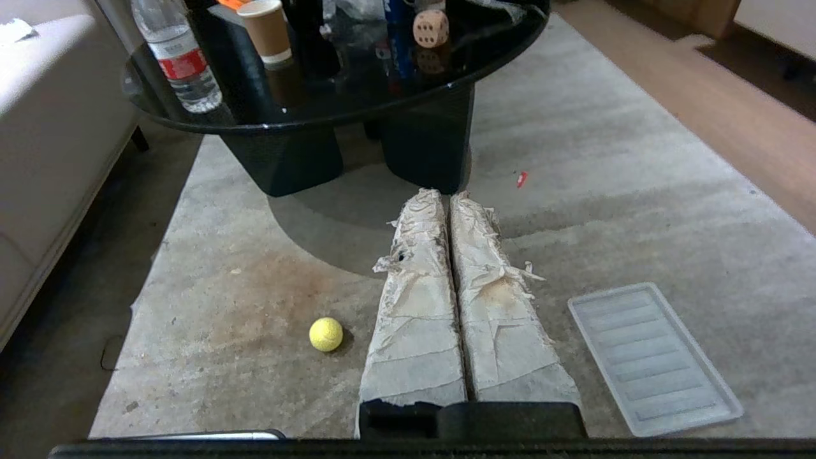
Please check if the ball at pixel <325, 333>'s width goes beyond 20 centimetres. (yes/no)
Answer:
No
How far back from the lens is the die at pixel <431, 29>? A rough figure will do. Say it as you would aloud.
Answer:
Seventy-two centimetres
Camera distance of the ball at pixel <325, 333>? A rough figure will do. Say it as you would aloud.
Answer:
Eighty centimetres
